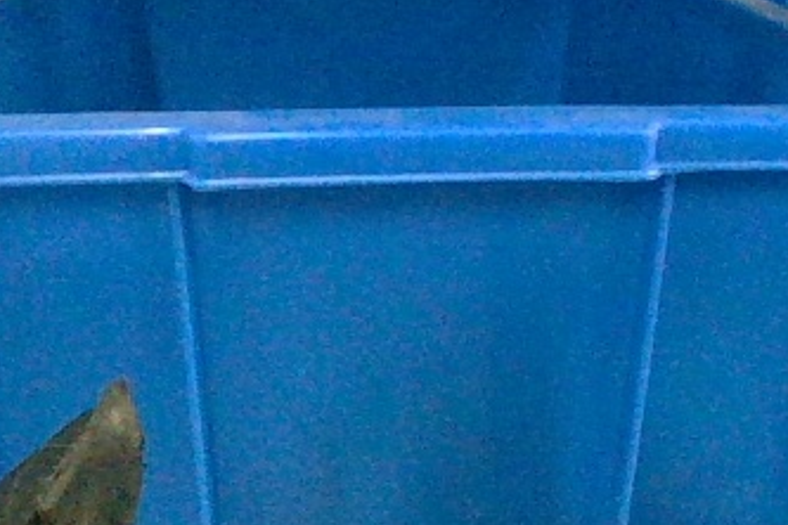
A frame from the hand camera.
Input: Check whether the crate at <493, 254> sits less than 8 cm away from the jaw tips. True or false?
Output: False.
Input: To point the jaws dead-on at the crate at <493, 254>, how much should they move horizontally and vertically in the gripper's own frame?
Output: Right 0.6 cm, then down 7.1 cm.
